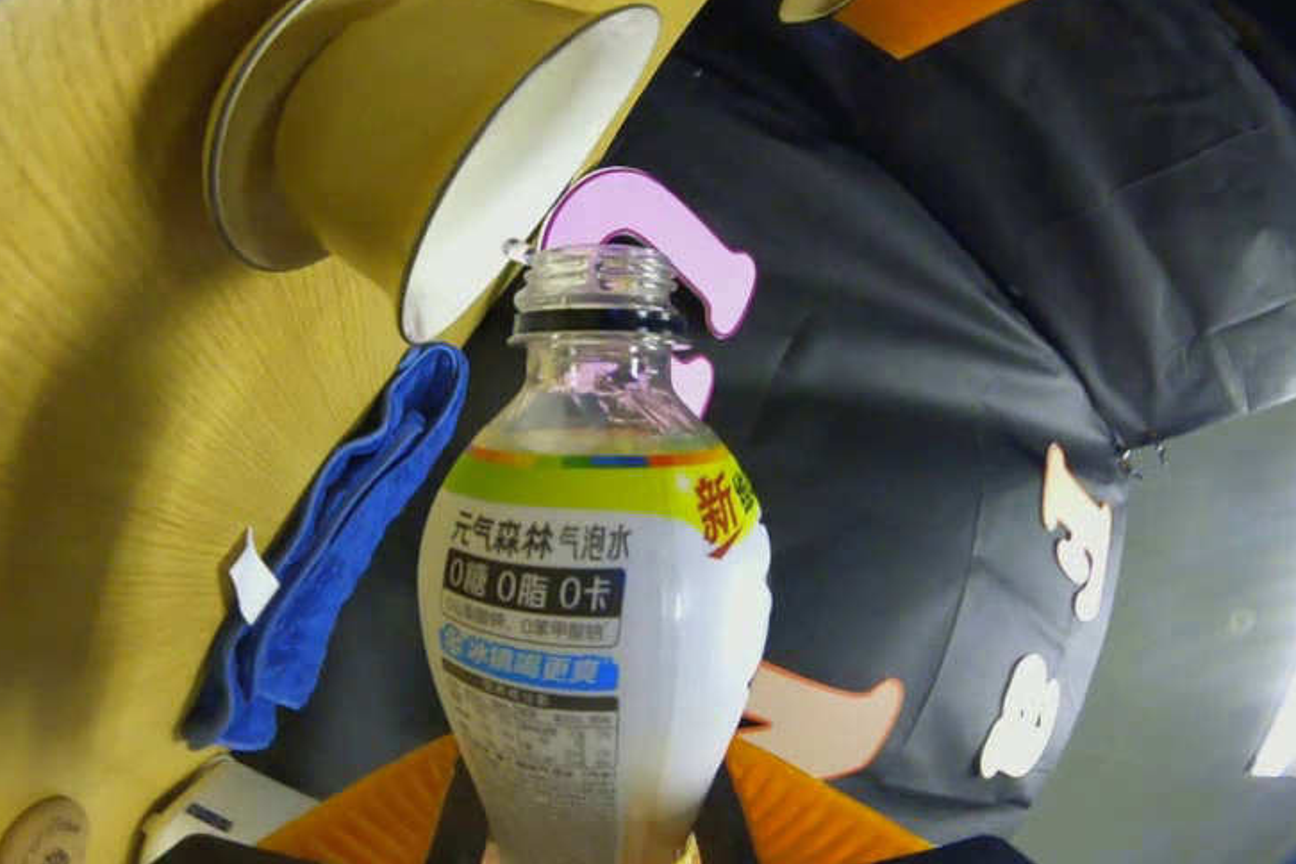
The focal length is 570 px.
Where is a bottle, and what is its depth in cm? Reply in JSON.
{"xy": [595, 600], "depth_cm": 7.5}
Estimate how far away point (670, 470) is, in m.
0.08
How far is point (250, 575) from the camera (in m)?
0.29
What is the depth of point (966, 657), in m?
0.72
